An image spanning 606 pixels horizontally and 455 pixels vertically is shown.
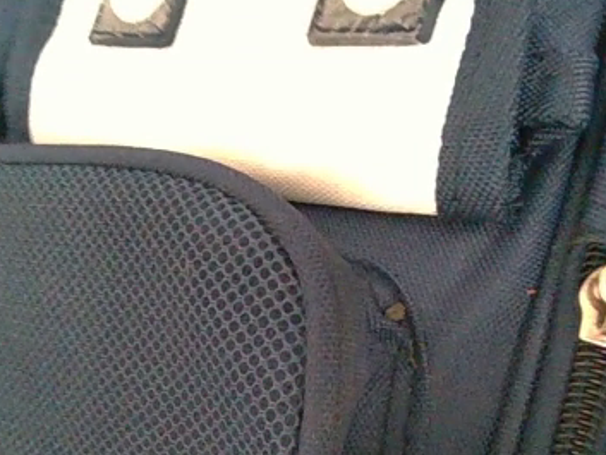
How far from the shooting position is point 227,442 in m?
0.097

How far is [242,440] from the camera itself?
96mm

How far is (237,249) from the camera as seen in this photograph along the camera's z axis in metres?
0.102

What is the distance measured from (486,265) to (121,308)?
0.060 metres

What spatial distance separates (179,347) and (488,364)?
0.161ft

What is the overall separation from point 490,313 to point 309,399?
1.34 inches

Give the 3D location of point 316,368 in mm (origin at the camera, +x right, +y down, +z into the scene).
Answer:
(2, 20, 94)

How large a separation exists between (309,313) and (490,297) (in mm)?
31

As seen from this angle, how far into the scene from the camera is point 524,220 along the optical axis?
0.109 meters

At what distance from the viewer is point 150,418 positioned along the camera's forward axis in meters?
0.105

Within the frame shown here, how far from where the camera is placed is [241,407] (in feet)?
0.319

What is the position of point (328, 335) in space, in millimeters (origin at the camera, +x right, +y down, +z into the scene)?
(4, 15, 95)

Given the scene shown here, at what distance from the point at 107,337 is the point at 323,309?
3.9 centimetres

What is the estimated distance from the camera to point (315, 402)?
3.64 inches

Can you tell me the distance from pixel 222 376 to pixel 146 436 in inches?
0.70

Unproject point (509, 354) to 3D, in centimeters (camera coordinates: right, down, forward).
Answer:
(3.3, 2.0, 10.6)

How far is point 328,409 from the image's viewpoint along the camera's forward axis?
0.092 meters

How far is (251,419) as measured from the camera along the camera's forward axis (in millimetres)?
96
